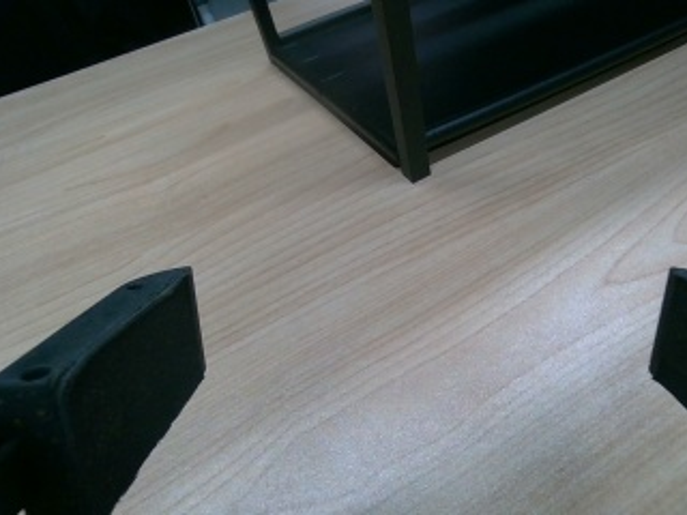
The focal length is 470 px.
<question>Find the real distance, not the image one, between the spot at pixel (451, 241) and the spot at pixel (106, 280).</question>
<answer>12.7cm</answer>
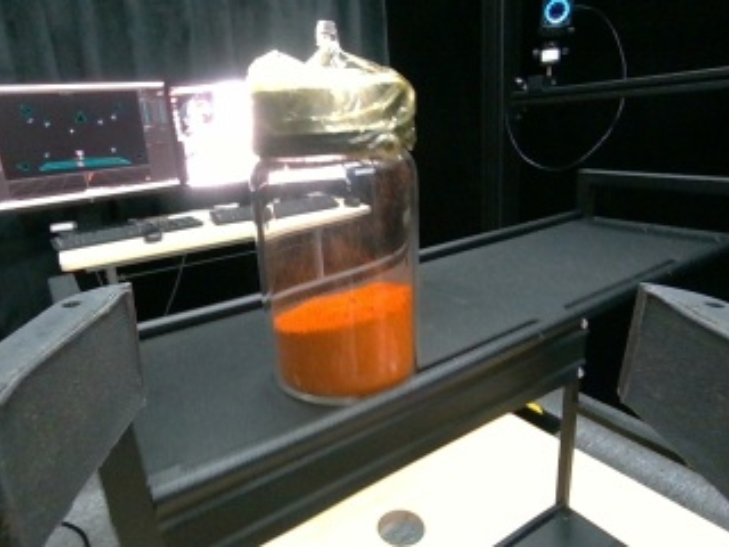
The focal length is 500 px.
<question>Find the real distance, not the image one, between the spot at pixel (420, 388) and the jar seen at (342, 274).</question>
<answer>5.1cm</answer>
